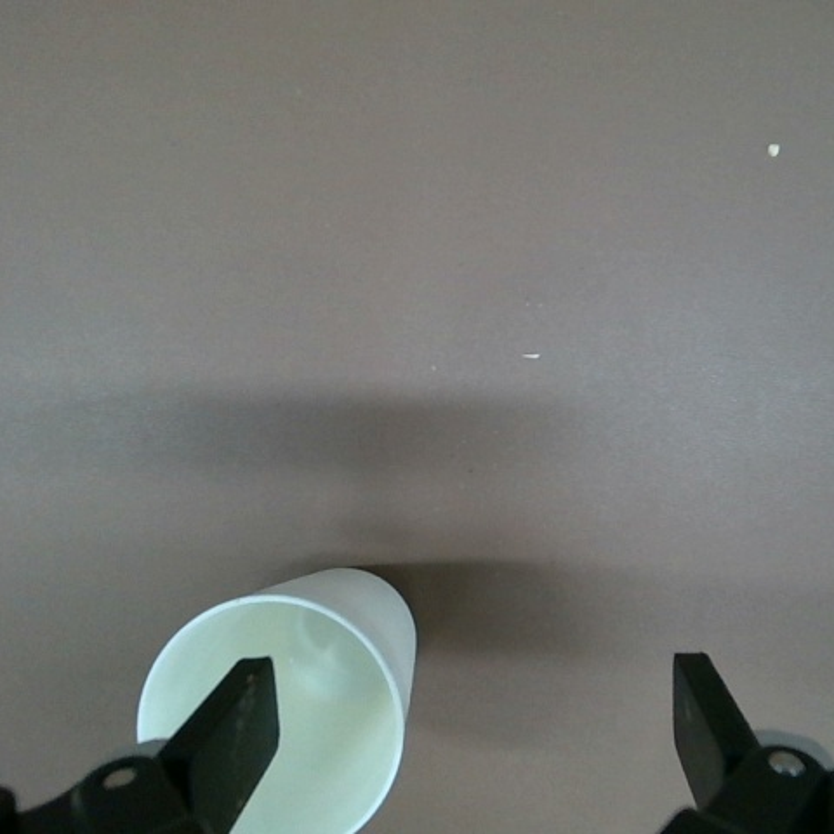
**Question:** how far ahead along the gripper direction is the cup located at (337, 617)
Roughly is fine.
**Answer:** 29 mm.

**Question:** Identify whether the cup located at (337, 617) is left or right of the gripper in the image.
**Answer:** Left.

